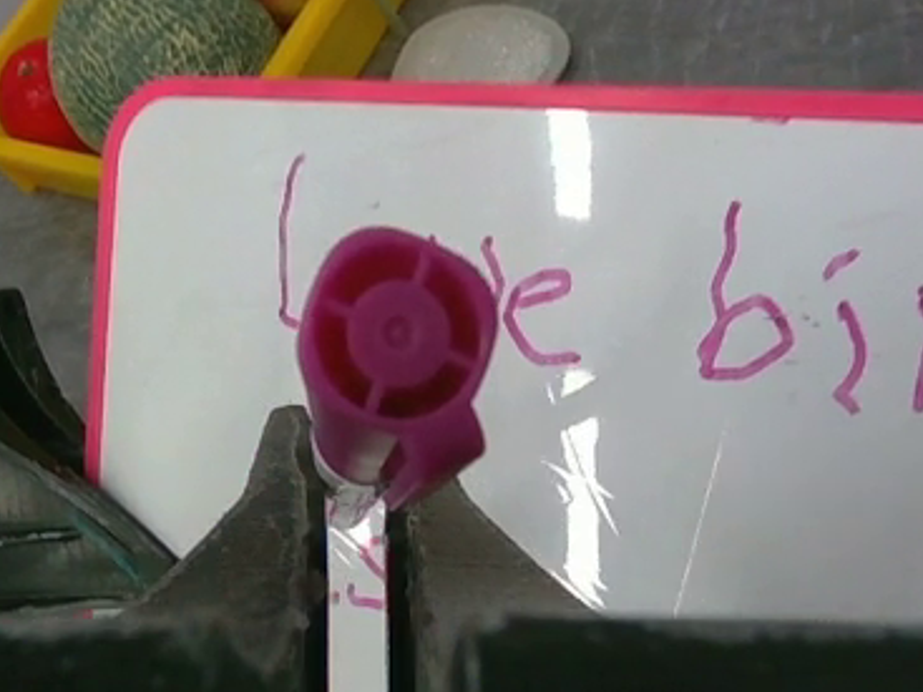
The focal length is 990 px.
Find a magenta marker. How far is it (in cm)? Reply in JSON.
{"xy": [398, 318], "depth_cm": 6.5}
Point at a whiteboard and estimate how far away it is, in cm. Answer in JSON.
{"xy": [841, 361], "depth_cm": 19.6}
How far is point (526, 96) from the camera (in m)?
0.23
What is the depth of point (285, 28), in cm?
53.1
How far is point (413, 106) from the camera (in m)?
0.25
